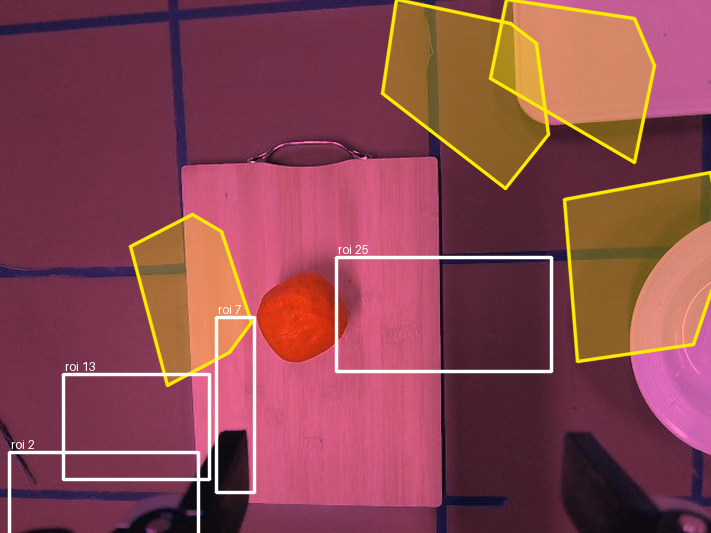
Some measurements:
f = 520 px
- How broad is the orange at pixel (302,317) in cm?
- I'd put it at 7.3 centimetres.
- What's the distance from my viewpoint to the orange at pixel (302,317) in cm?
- I'd estimate 42.3 centimetres.
